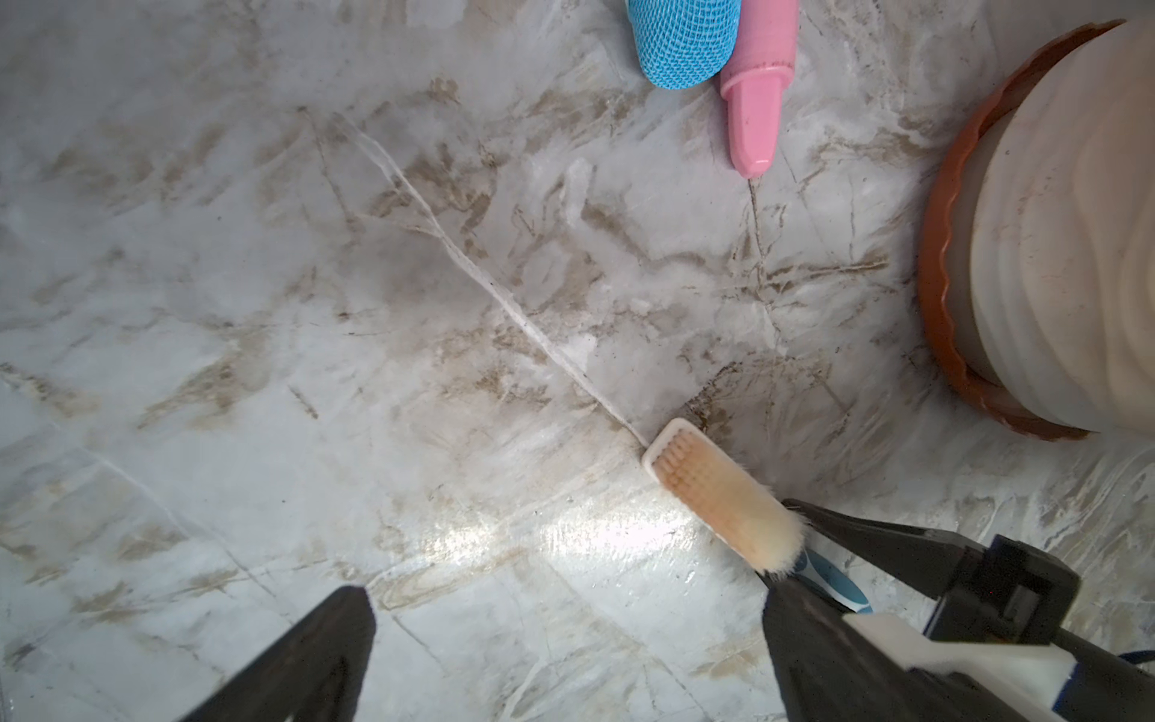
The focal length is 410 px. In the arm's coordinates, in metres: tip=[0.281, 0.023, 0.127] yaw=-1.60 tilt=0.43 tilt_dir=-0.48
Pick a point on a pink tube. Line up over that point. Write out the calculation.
Pink tube: at (760, 68)
Going straight down, the gripper lands at: (526, 460)
Offset right in the image: about 0.102 m
Offset up in the image: about 0.170 m
Image right, in the arm's axes = (cos(yaw), sin(yaw)) = (cos(-1.60), sin(-1.60)) = (-0.029, -1.000)
Image up, in the arm's axes = (-sin(yaw), cos(yaw)) = (1.000, -0.029)
Move = offset right * image right + offset up * image up = 0.102 * (-0.029, -1.000) + 0.170 * (1.000, -0.029) = (0.167, -0.107) m
Goal = tip + move = (0.281, 0.023) + (0.167, -0.107) = (0.448, -0.084) m
Distance to move = sqrt(0.167^2 + (-0.107)^2) = 0.198 m
Lined up to begin with (within 0.02 m)? 0.198 >= 0.02, so no
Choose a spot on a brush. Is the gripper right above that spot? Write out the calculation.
Brush: at (731, 502)
Going straight down, the gripper lands at: (526, 460)
Offset right in the image: about 0.097 m
Offset up in the image: about -0.016 m
Image right, in the arm's axes = (cos(yaw), sin(yaw)) = (cos(-1.60), sin(-1.60)) = (-0.029, -1.000)
Image up, in the arm's axes = (-sin(yaw), cos(yaw)) = (1.000, -0.029)
Move = offset right * image right + offset up * image up = 0.097 * (-0.029, -1.000) + (-0.016) * (1.000, -0.029) = (-0.019, -0.097) m
Goal = tip + move = (0.281, 0.023) + (-0.019, -0.097) = (0.262, -0.074) m
Distance to move = sqrt((-0.019)^2 + (-0.097)^2) = 0.099 m
Lined up (within 0.02 m)? 0.099 >= 0.02, so no
